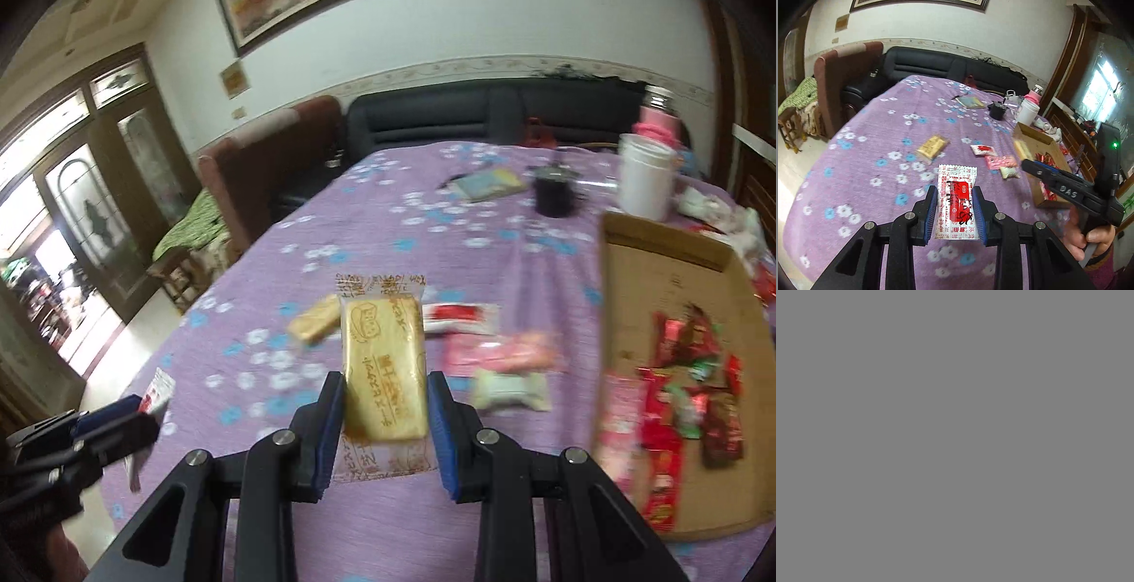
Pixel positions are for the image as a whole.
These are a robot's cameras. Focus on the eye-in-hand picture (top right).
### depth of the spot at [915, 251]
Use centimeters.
approx. 15.3cm

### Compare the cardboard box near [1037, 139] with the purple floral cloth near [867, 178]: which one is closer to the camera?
the purple floral cloth

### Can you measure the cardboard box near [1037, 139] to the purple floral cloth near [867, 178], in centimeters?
approx. 57.0cm

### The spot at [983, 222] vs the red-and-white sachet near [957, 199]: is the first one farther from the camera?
no

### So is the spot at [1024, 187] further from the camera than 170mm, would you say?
yes

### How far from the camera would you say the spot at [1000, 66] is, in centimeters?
approx. 138.5cm

